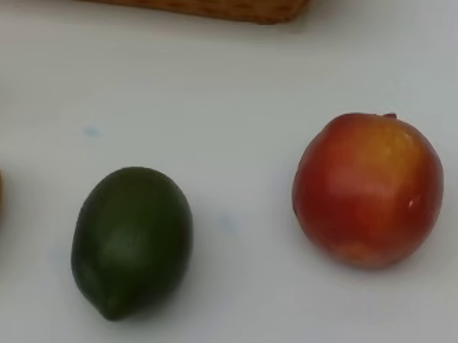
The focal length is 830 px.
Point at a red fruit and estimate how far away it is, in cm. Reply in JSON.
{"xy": [367, 195], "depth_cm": 40.1}
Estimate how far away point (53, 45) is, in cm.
55.1
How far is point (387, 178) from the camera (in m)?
0.401
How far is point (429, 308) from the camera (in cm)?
42.6
